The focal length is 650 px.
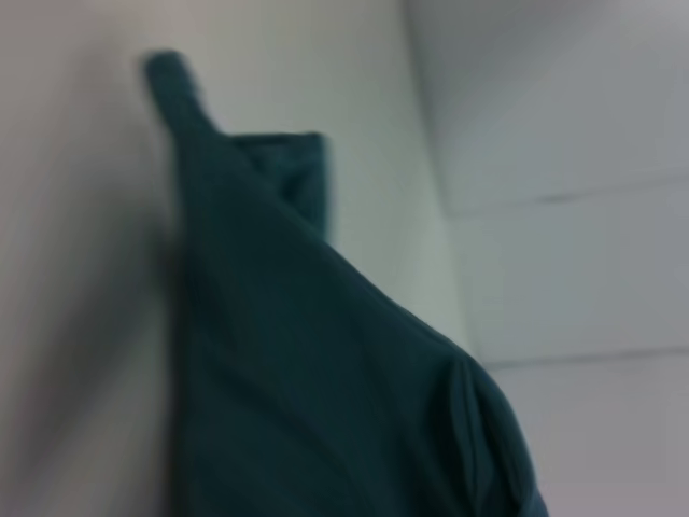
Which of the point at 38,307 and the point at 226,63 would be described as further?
the point at 226,63

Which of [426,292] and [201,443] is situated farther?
[426,292]

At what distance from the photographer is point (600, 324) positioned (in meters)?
1.14

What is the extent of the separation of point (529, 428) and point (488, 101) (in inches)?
22.28

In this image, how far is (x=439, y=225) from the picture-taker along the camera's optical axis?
3.413ft

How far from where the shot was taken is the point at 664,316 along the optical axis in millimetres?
1107

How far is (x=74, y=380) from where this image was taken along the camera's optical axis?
0.22 metres

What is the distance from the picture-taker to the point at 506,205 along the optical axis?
1007 millimetres

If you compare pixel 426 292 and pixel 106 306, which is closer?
pixel 106 306

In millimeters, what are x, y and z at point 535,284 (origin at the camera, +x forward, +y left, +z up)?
(1105, -333, -37)

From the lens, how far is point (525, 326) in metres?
1.18

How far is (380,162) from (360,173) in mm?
89

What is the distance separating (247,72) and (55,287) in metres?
0.22

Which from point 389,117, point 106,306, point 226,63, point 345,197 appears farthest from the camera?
point 389,117

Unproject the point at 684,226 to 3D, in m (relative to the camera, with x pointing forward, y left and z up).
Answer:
(0.981, -0.514, 0.054)

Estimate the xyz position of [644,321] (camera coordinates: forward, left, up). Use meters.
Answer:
(1.122, -0.520, -0.099)

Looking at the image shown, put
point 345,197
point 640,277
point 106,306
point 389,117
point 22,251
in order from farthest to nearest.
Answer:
point 640,277 > point 389,117 > point 345,197 > point 106,306 > point 22,251

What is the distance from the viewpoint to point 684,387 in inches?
42.86

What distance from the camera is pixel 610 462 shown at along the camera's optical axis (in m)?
1.03

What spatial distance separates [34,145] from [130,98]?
0.07 m

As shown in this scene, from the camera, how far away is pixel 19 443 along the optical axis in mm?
196

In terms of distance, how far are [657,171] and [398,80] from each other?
389mm

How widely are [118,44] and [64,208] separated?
0.08 metres
